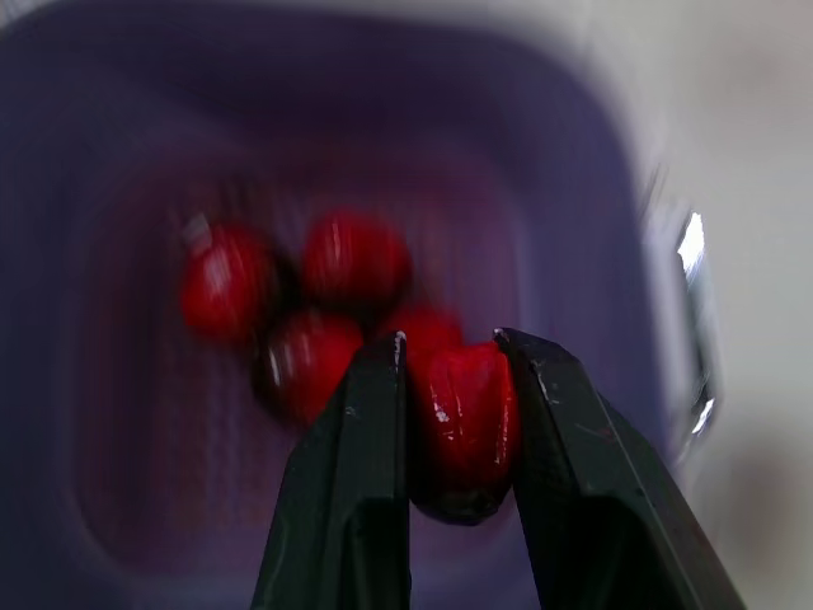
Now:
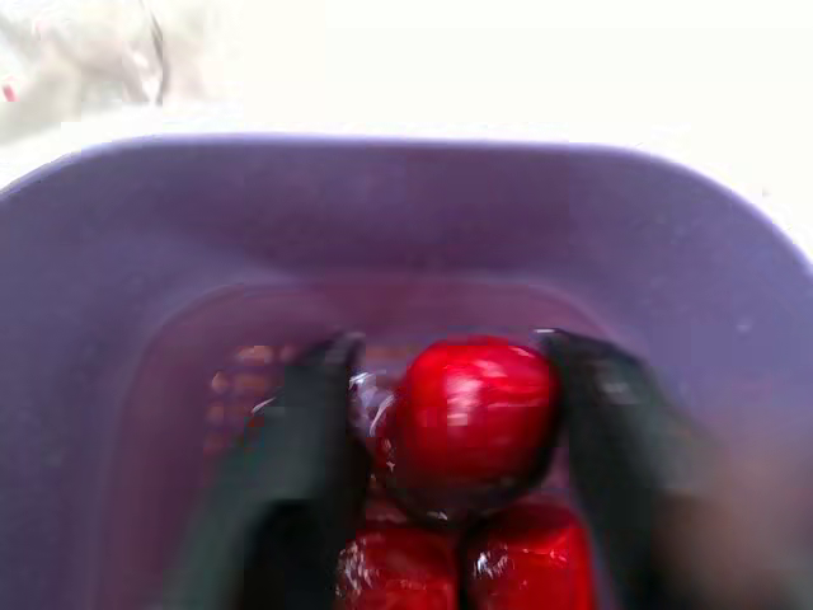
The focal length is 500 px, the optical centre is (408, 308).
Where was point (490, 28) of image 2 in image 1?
out of view
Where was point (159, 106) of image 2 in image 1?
out of view
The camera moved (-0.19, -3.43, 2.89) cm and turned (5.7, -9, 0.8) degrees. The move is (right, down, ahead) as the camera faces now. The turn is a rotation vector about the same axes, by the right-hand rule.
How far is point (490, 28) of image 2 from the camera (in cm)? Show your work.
In image 1: out of view, so can't triangulate
Estimated depth ≈ 17.2 cm
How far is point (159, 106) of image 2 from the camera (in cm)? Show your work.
In image 1: out of view, so can't triangulate
Estimated depth ≈ 16.4 cm
